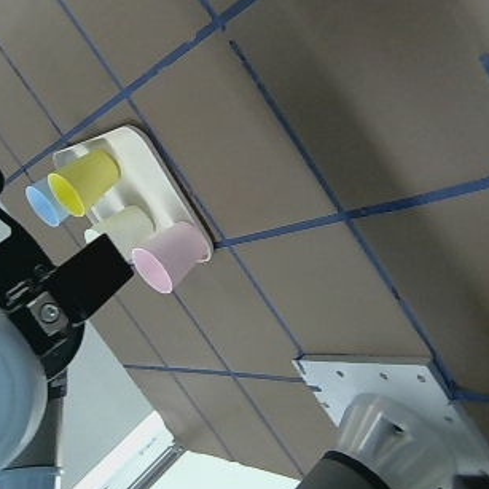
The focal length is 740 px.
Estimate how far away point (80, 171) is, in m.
1.068
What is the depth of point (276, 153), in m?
0.806
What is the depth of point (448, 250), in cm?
70.9
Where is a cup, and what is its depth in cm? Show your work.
Position in the image: (164, 260)
Opposite edges: (143, 279), (196, 228)
Size in pixels = √((196 - 143)² + (279 - 228)²) = 74 px
Actual size ≈ 10.1 cm
Distance from the camera = focal length · actual size / size in pixels = 740 · 10.1 / 74 = 101.0 cm
